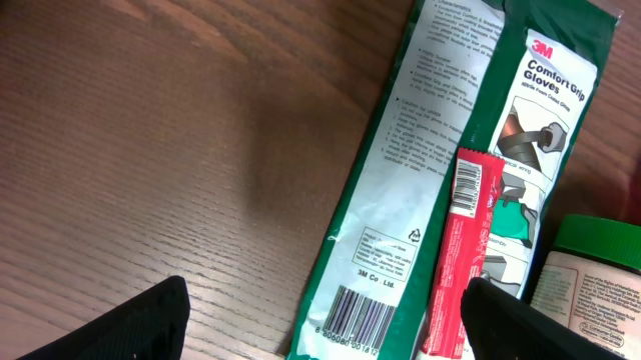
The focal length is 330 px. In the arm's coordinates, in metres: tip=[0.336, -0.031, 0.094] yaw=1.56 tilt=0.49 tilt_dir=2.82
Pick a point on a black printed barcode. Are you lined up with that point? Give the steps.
Black printed barcode: at (359, 319)
Spot straight below the gripper: (293, 236)
Offset right in the image: about 0.038 m
Offset up in the image: about -0.048 m
Image right, in the arm's axes = (cos(yaw), sin(yaw)) = (cos(1.56), sin(1.56)) = (0.011, 1.000)
Image up, in the arm's axes = (-sin(yaw), cos(yaw)) = (-1.000, 0.011)
Move = offset right * image right + offset up * image up = 0.038 * (0.011, 1.000) + (-0.048) * (-1.000, 0.011) = (0.048, 0.037) m
Goal = tip + move = (0.336, -0.031) + (0.048, 0.037) = (0.384, 0.006) m
Length of the move = sqrt(0.048^2 + 0.037^2) = 0.061 m
Lined up (within 0.02 m)? 0.061 >= 0.02, so no
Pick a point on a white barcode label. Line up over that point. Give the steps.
White barcode label: at (468, 173)
Spot straight below the gripper: (293, 236)
Offset right in the image: about 0.103 m
Offset up in the image: about 0.040 m
Image right, in the arm's axes = (cos(yaw), sin(yaw)) = (cos(1.56), sin(1.56)) = (0.011, 1.000)
Image up, in the arm's axes = (-sin(yaw), cos(yaw)) = (-1.000, 0.011)
Move = offset right * image right + offset up * image up = 0.103 * (0.011, 1.000) + 0.040 * (-1.000, 0.011) = (-0.039, 0.103) m
Goal = tip + move = (0.336, -0.031) + (-0.039, 0.103) = (0.297, 0.072) m
Length of the move = sqrt((-0.039)^2 + 0.103^2) = 0.110 m
Lined up already (within 0.02 m)? 0.110 >= 0.02, so no
